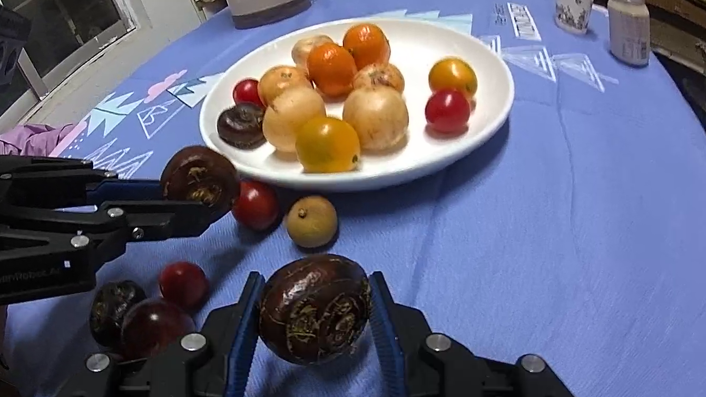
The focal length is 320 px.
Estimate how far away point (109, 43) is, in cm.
114.8
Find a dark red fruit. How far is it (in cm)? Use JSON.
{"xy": [156, 326], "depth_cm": 13.3}
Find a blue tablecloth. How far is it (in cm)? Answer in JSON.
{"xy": [557, 250], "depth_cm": 14.0}
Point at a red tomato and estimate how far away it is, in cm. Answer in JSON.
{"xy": [256, 205], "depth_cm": 18.6}
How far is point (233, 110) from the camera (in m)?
0.240
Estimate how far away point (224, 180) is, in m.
0.154
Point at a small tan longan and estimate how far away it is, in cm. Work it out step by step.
Location: (312, 222)
Endpoints: (285, 228), (337, 217)
Size in the image = sqrt((337 - 285)^2 + (228 - 217)^2) = 53 px
True size: about 2.8 cm
Distance = focal length * true size / size in the image = 320 * 2.8 / 53 = 16.9 cm
